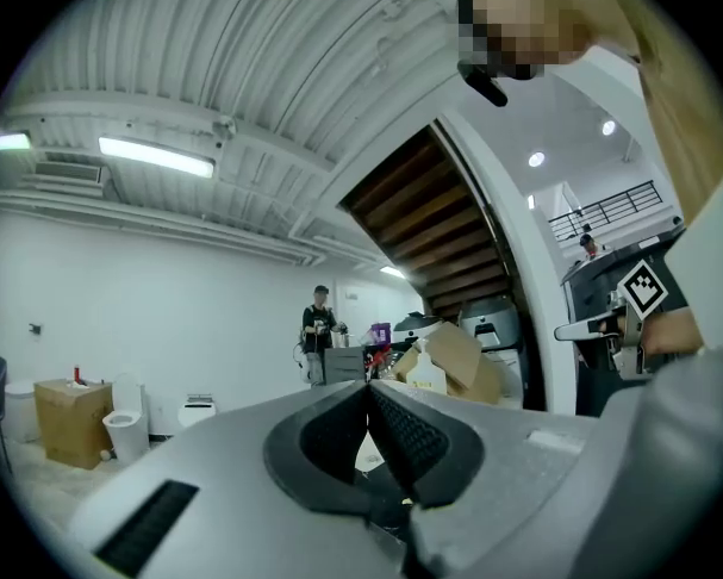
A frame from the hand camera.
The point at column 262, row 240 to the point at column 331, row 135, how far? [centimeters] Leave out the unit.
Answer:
157
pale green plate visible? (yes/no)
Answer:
no
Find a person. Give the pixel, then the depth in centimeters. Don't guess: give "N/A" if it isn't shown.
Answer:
column 318, row 331, 193 centimeters
